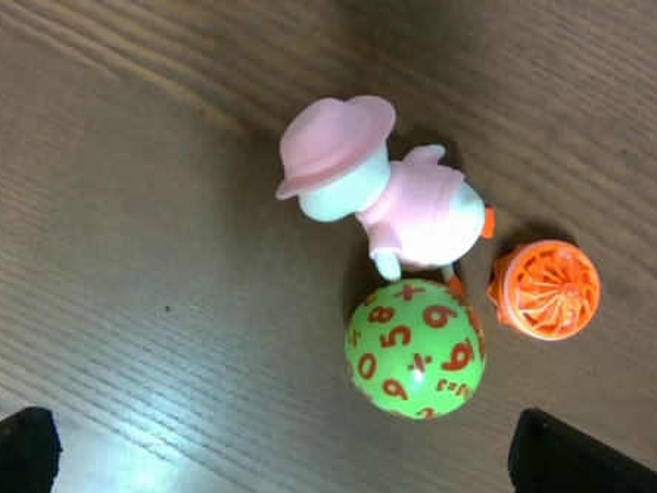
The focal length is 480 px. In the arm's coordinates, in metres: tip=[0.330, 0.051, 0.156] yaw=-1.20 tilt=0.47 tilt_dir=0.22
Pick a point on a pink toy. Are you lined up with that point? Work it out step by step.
Pink toy: at (424, 215)
Spot straight below the gripper: (250, 329)
Error right in the picture ~ 0.079 m
Error up in the picture ~ 0.058 m
Picture right, in the arm's axes = (cos(yaw), sin(yaw)) = (cos(-1.20), sin(-1.20)) = (0.362, -0.932)
Picture up, in the arm's axes = (-sin(yaw), cos(yaw)) = (0.932, 0.362)
Move = error right * picture right + error up * picture up = 0.079 * (0.362, -0.932) + 0.058 * (0.932, 0.362) = (0.083, -0.053) m
Target = tip + move = (0.330, 0.051) + (0.083, -0.053) = (0.413, -0.002) m
Length of the move = sqrt(0.083**2 + (-0.053)**2) = 0.098 m
Lined up (within 0.02 m)? 0.098 >= 0.02, so no
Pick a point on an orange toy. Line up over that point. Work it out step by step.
Orange toy: at (545, 284)
Spot straight below the gripper: (250, 329)
Error right in the picture ~ 0.151 m
Error up in the picture ~ 0.026 m
Picture right, in the arm's axes = (cos(yaw), sin(yaw)) = (cos(-1.20), sin(-1.20)) = (0.362, -0.932)
Picture up, in the arm's axes = (-sin(yaw), cos(yaw)) = (0.932, 0.362)
Move = error right * picture right + error up * picture up = 0.151 * (0.362, -0.932) + 0.026 * (0.932, 0.362) = (0.079, -0.131) m
Target = tip + move = (0.330, 0.051) + (0.079, -0.131) = (0.409, -0.080) m
Length of the move = sqrt(0.079**2 + (-0.131)**2) = 0.153 m
Lined up already (within 0.02 m)? 0.153 >= 0.02, so no
